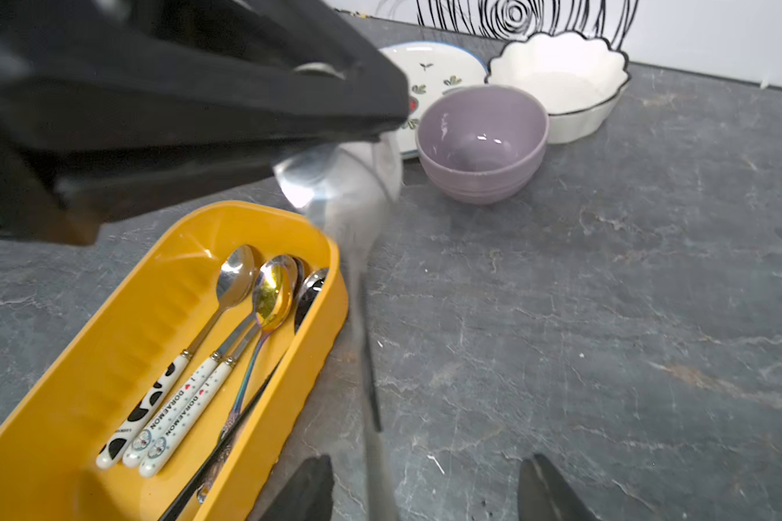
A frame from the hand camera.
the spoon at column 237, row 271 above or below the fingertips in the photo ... above
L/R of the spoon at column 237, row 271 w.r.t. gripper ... left
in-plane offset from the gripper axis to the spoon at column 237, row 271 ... left: 16.9cm, then down: 8.0cm
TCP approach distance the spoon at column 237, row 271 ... 24.0cm
